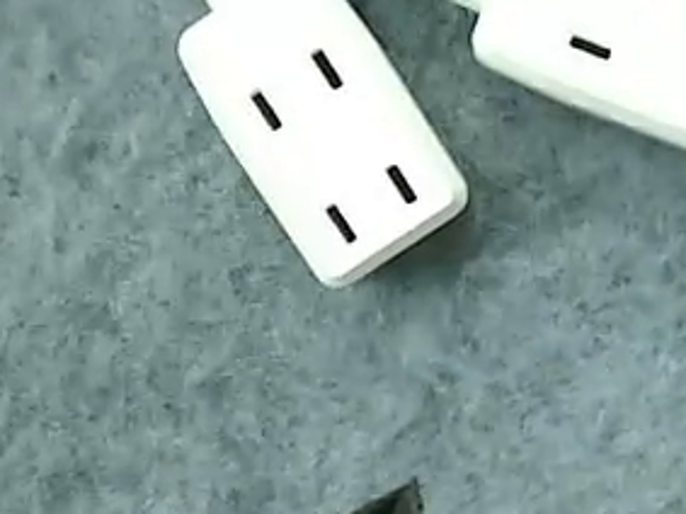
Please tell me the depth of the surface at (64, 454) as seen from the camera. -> Approx. 22.1 cm
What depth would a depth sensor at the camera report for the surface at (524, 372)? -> Approx. 20.1 cm
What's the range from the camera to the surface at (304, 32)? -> Approx. 18.1 cm
